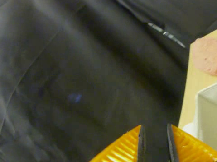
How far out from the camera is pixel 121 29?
66.3cm

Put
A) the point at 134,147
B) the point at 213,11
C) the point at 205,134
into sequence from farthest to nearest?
the point at 213,11
the point at 205,134
the point at 134,147

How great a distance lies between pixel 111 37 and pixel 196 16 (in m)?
0.443

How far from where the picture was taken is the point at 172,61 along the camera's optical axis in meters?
0.738

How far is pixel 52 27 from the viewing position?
56.0 cm

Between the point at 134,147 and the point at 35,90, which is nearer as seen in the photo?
the point at 134,147

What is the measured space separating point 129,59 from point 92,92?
0.234 m

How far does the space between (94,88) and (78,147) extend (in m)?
0.270

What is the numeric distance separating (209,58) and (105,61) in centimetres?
39.5

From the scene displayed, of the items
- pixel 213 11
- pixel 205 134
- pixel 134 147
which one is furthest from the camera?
pixel 213 11

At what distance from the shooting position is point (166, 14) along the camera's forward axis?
25.45 inches

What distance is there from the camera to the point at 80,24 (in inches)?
23.59

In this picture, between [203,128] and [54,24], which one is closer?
[203,128]

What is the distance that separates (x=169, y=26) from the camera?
0.708 meters

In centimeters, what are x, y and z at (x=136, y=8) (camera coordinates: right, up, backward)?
(12.3, 43.6, -68.2)

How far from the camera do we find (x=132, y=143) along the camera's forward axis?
106 millimetres

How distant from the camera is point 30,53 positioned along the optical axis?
0.517m

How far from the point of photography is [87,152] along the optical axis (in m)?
0.508

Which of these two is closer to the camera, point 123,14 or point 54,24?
point 54,24

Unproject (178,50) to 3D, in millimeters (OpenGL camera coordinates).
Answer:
(390, 201, -754)

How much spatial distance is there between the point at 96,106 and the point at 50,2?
57.7cm

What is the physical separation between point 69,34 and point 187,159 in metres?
0.613

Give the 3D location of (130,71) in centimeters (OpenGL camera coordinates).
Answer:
(9.4, 4.9, -63.1)
